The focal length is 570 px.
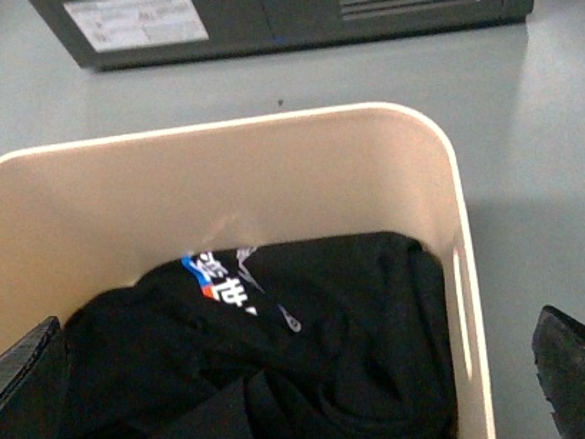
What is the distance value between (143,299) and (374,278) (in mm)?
209

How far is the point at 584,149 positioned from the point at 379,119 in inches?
12.30

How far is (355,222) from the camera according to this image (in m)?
0.482

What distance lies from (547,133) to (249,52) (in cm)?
36.8

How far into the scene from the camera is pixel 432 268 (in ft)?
1.435

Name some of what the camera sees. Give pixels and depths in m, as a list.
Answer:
- hamper (296, 328): 0.482 m
- T-shirt (282, 379): 0.450 m

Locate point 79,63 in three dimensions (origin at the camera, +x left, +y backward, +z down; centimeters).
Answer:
(28.9, -74.2, -21.2)

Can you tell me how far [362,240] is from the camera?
1.591 feet

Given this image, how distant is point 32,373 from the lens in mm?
81

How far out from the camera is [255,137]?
1.236 ft

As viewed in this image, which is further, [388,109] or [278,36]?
[278,36]

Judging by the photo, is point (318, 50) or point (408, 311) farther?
point (318, 50)

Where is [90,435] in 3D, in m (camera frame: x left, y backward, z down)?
(0.164, -0.456, 0.176)

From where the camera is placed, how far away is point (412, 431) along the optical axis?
1.291 ft

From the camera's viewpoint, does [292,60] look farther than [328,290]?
Yes

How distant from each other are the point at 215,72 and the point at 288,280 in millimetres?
371

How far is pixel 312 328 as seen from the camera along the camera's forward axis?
0.480 meters

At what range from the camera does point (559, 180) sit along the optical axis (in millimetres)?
559
